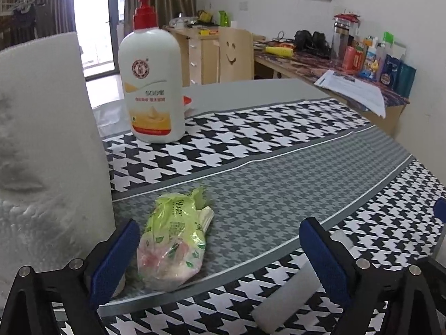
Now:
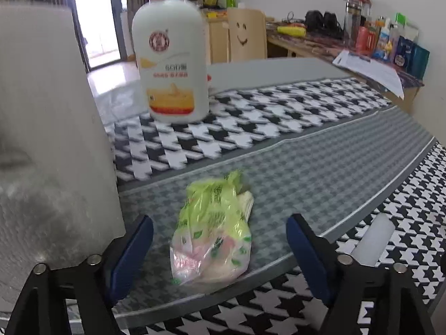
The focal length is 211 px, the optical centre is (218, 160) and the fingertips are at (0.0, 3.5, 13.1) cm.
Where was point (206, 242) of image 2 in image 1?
[166, 246]
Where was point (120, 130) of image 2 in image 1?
[106, 147]
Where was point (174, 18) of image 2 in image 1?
[154, 49]
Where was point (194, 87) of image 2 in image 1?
[170, 111]
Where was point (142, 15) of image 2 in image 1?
[127, 44]
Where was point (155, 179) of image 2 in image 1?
[132, 193]
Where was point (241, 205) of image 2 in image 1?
[200, 217]
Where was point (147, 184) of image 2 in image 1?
[125, 197]
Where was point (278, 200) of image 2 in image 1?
[238, 214]
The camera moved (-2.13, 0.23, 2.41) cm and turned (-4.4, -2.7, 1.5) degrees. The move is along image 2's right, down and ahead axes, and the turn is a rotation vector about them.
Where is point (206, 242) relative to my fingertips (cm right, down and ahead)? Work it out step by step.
Match in image 1: (166, 246)
Lens distortion: too large to triangulate
Depth ≈ 11.2 cm
Right of the camera ≈ -0.7 cm
Down from the camera ≈ 4.6 cm
Offset = (right, down, depth) − fingertips = (-0.7, 4.6, 11.2) − (0.0, 3.5, 13.1) = (-0.7, 1.1, -1.9) cm
If I closed now, would that point be between the fingertips? yes
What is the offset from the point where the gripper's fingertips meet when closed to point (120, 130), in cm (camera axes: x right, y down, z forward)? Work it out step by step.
Match in image 1: (106, 147)
Lens distortion: too large to triangulate
Depth ≈ 24.5 cm
Right of the camera ≈ -12.5 cm
Down from the camera ≈ -3.8 cm
Offset = (right, down, depth) − fingertips = (-12.5, -3.8, 24.5) − (0.0, 3.5, 13.1) = (-12.5, -7.3, 11.4) cm
If I closed now, would that point be between the fingertips? no
